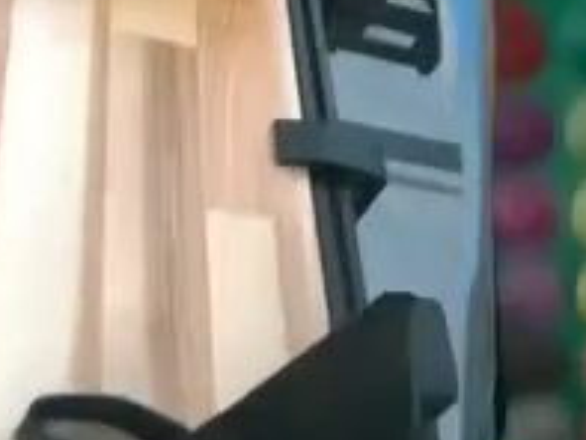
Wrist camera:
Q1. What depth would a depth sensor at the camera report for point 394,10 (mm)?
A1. 793

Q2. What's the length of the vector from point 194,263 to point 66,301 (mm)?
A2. 57

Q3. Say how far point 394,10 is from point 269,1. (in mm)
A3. 264

